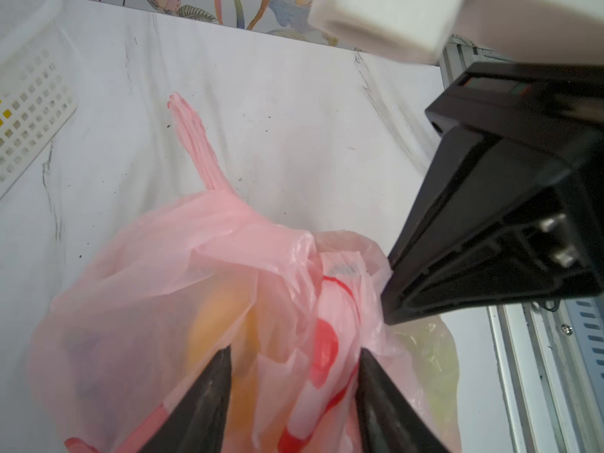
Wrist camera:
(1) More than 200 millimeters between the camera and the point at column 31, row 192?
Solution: yes
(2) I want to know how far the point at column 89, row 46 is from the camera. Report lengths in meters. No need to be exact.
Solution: about 0.34 meters
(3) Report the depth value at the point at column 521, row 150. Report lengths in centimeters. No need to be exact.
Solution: about 8 centimeters
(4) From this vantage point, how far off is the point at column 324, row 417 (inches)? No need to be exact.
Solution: about 3 inches
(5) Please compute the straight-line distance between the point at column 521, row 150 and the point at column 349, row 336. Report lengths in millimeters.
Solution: about 78 millimeters
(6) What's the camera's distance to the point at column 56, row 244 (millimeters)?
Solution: about 233 millimeters
